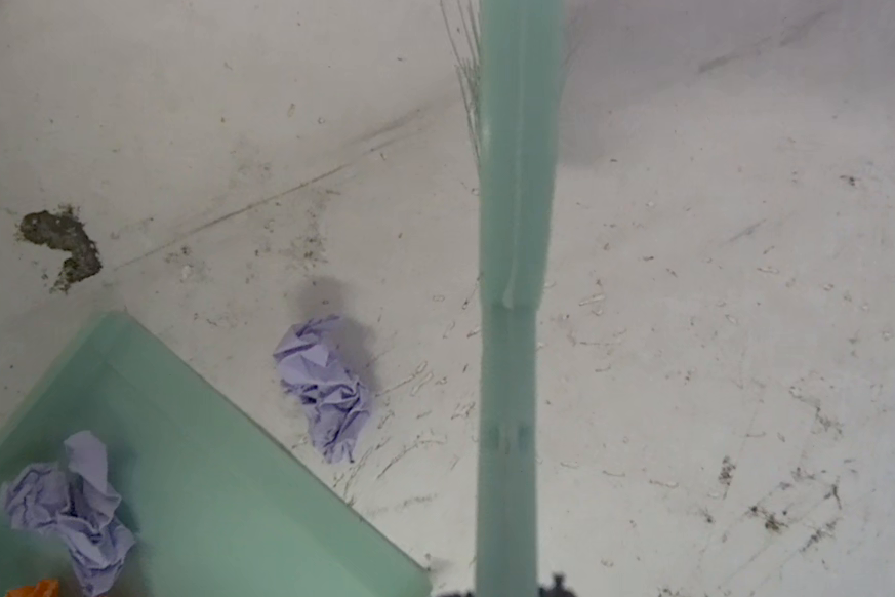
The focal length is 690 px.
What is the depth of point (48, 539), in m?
0.239
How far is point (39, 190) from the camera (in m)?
0.243
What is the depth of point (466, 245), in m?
0.233
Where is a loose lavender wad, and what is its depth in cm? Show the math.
Position in the image: (323, 390)
Edge pixels: (304, 322), (350, 461)
Size in pixels = √((350 − 304)² + (461 − 322)²) = 146 px
Actual size ≈ 4.7 cm
Depth = focal length × actual size / size in pixels = 690 × 4.7 / 146 = 22.2 cm
